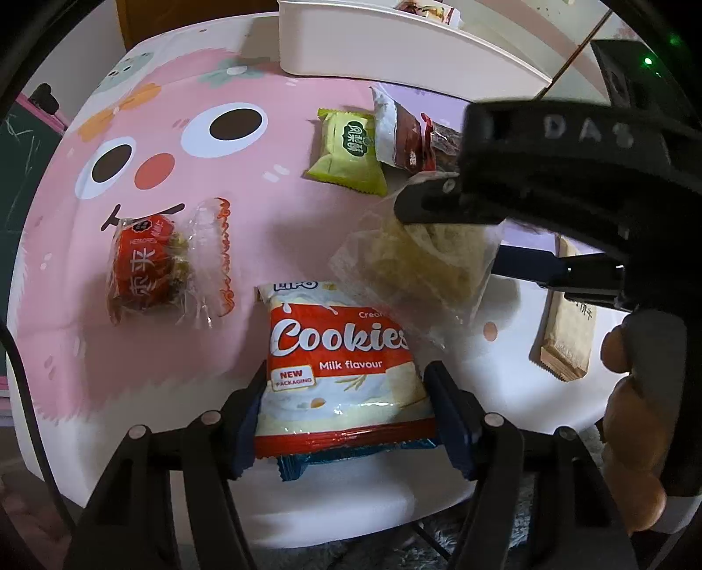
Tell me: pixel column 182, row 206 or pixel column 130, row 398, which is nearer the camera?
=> Pixel column 130, row 398
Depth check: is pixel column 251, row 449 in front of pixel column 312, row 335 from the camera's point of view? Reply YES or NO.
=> YES
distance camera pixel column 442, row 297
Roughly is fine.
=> 4 inches
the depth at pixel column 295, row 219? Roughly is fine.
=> 6 inches
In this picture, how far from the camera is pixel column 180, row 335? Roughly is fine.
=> 5 inches
